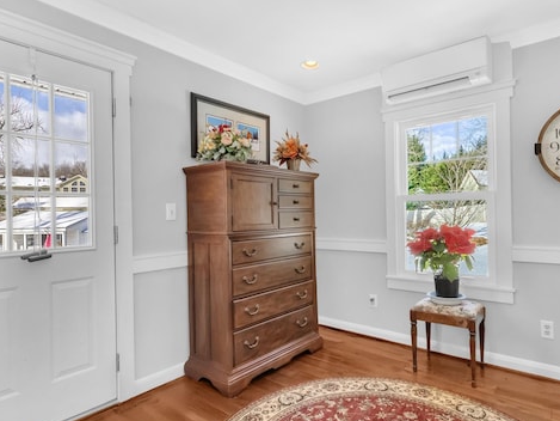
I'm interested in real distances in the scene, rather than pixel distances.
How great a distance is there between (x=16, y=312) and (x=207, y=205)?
117 cm

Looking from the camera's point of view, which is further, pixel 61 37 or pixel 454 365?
pixel 454 365

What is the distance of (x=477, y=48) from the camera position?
241 centimetres

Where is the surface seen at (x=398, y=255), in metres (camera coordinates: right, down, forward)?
(1.08, 0.41, 2.99)

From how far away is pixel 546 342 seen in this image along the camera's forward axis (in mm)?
2248

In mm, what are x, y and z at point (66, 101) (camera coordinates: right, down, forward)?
(-1226, -631, 2102)

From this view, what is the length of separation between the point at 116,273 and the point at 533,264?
2859 mm

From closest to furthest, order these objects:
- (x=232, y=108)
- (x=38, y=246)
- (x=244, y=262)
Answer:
(x=38, y=246) → (x=244, y=262) → (x=232, y=108)

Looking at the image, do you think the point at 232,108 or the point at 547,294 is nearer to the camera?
the point at 547,294

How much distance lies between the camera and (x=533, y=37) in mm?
2292

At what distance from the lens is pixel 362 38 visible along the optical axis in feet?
8.29

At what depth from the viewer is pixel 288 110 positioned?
11.6 ft

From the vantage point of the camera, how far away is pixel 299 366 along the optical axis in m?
2.63

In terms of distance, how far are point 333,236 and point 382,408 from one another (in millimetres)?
1777

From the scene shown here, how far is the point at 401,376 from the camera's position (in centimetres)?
238

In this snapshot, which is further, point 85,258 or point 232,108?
point 232,108

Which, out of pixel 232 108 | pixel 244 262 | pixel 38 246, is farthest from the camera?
pixel 232 108

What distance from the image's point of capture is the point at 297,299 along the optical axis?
9.13ft

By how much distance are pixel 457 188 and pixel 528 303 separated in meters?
1.00

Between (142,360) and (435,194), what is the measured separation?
8.41 ft

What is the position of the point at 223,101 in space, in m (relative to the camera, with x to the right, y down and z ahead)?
(-0.45, -0.91, 2.90)

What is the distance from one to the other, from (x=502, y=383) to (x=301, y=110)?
9.86ft

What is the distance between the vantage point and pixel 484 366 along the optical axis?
2412mm
